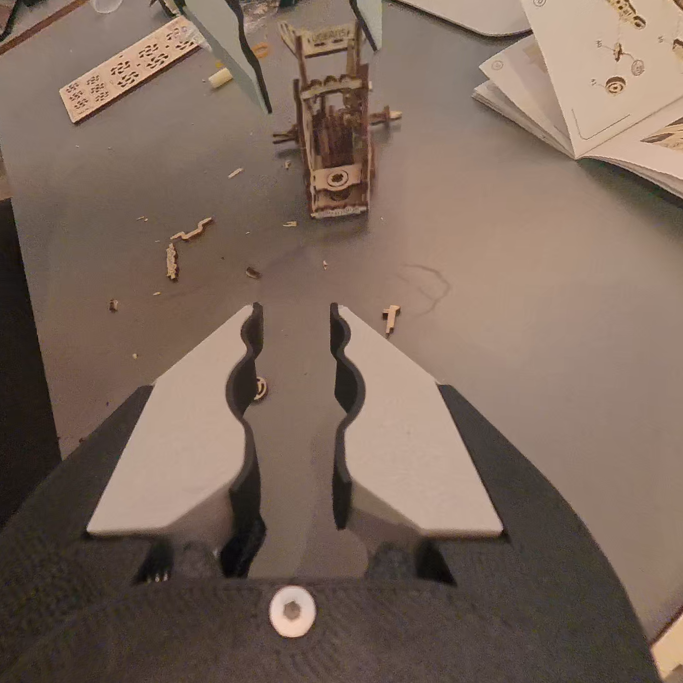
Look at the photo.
Of the two, pixel x=678, y=6 and pixel x=155, y=537, the farther is pixel x=678, y=6.
In this image, the depth of pixel x=293, y=124 is roughly 29.6 cm.
Between pixel x=313, y=439 and pixel x=293, y=124, the distance is 24.3 cm.
Of pixel x=323, y=51 and pixel x=189, y=380, the more remote from the camera is pixel x=323, y=51.
Looking through the camera, pixel x=313, y=439 is about 18.3 cm away.
Pixel x=7, y=448 is at a depth of 20.8 cm.
The vector from pixel x=155, y=537 to pixel x=678, y=6 has a length of 33.7 cm.
